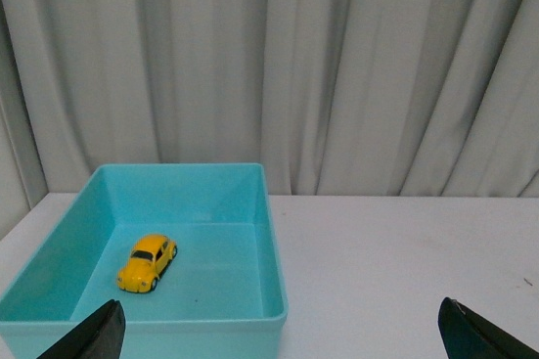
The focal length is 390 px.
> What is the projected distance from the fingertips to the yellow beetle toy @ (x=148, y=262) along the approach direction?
29.8cm
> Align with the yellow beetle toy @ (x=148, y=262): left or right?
Left
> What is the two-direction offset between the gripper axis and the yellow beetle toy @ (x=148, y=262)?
11.7cm left, then 20.4cm down
